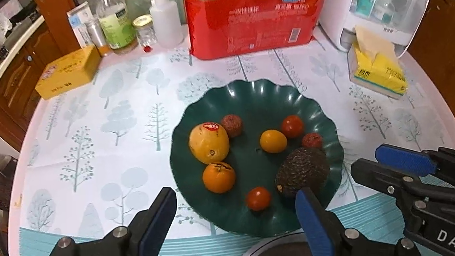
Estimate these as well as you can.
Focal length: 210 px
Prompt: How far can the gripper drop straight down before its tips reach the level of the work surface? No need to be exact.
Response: The tool tip's height over the work surface is 14 cm.

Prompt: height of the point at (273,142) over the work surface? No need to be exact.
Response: The point at (273,142) is 3 cm above the work surface.

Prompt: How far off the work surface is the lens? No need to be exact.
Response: The lens's height over the work surface is 27 cm.

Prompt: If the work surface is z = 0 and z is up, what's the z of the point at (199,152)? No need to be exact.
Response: Relative to the work surface, the height of the point at (199,152) is 4 cm.

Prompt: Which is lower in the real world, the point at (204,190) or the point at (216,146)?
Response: The one that's lower is the point at (204,190).

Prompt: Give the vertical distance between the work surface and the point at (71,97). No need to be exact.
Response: The point at (71,97) is 0 cm above the work surface.

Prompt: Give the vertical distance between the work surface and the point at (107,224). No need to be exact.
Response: Relative to the work surface, the height of the point at (107,224) is 0 cm.

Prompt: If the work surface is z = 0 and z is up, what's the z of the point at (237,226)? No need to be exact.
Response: Measured up from the work surface, the point at (237,226) is at 2 cm.

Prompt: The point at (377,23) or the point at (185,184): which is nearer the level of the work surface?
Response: Of the point at (377,23) and the point at (185,184), the point at (185,184) is lower.

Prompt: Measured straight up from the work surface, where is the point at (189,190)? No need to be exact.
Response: Measured up from the work surface, the point at (189,190) is at 2 cm.

